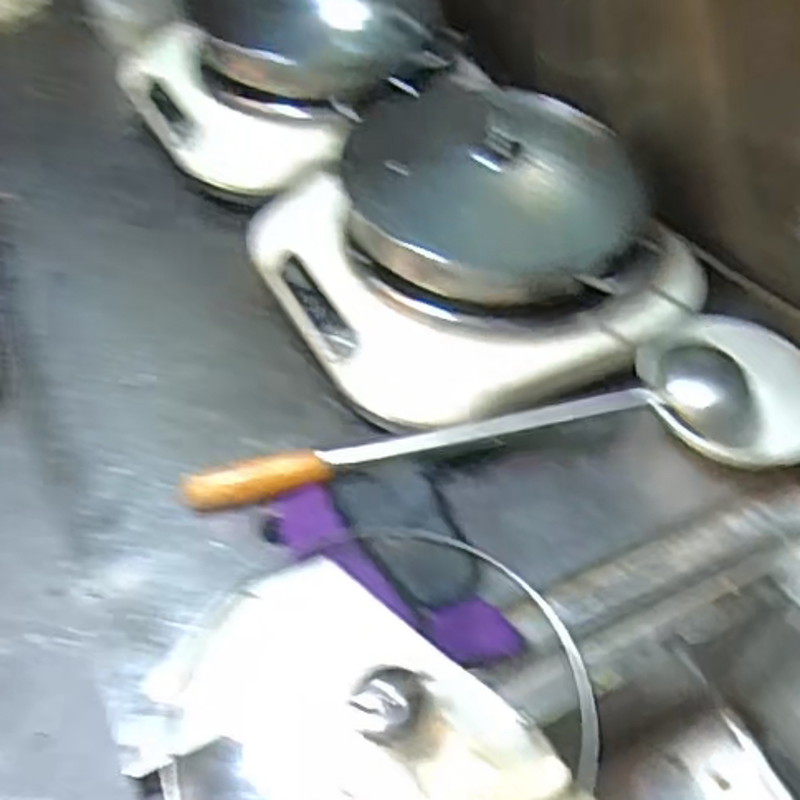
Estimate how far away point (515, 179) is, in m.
0.721
